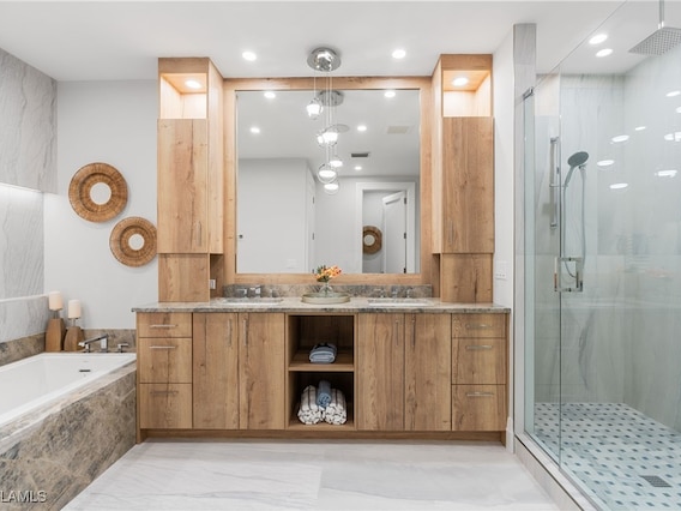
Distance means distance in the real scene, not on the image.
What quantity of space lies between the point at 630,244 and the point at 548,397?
100 centimetres

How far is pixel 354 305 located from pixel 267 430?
3.26 ft

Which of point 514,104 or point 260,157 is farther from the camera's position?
point 260,157

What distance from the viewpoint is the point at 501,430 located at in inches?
104

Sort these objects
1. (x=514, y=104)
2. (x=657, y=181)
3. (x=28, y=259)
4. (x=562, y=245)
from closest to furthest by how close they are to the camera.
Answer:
(x=657, y=181) → (x=562, y=245) → (x=514, y=104) → (x=28, y=259)

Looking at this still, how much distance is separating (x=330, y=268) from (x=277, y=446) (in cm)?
130

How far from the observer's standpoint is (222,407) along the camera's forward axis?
2708 mm

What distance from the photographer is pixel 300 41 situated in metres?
2.72

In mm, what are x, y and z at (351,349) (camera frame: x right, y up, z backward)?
(88, -717, -3171)

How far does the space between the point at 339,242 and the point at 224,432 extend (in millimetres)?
1588

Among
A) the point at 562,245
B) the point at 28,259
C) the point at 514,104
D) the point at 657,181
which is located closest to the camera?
the point at 657,181

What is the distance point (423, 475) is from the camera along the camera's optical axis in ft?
7.64

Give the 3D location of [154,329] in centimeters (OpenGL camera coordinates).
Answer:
(-122, -48, -274)

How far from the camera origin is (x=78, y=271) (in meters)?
3.37

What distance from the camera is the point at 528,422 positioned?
8.27 ft

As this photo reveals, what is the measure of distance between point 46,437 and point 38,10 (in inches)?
91.6

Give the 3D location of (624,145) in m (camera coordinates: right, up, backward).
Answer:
(1.29, 0.50, -1.86)

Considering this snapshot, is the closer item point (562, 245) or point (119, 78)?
point (562, 245)

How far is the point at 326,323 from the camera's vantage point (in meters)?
3.25

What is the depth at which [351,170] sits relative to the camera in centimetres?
329

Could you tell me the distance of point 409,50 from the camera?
9.33ft

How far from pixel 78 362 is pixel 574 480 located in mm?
3254
